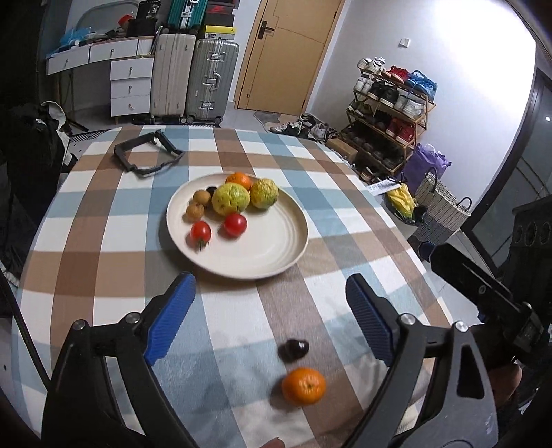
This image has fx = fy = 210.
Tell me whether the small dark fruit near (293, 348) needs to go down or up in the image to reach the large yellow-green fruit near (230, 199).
up
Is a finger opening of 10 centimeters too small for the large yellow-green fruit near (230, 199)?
No.
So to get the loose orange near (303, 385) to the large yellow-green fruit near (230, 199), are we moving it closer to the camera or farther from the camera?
farther
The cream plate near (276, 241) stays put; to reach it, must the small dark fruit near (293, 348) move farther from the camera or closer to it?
farther
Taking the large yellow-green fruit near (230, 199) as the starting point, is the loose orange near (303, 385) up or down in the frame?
down
